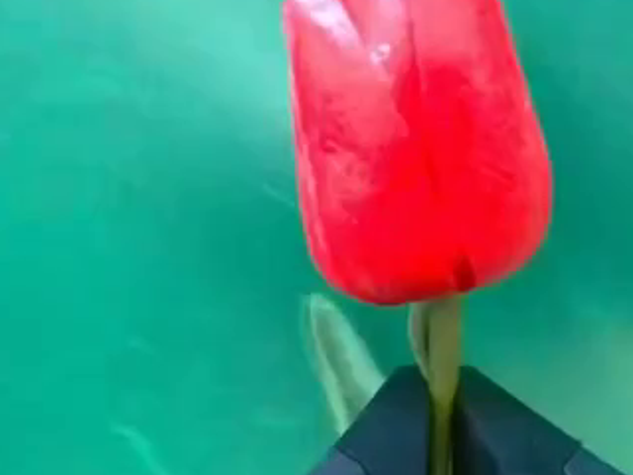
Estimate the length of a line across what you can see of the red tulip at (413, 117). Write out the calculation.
Real size ≈ 3.2 cm
Edge pixels: (295, 135), (528, 100)
Size in the image = √((528 − 295)² + (135 − 100)²) = 236 px
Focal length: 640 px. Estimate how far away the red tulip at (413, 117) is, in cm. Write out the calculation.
Depth = focal length × real size / size in the image = 640 × 3.2 / 236 = 8.7 cm
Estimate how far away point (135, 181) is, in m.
0.144
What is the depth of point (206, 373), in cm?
15.1
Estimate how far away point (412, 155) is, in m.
0.083
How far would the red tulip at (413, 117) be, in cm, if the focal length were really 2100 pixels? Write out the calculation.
Depth = focal length × real size / size in the image = 2100 × 3.2 / 236 = 28.5 cm
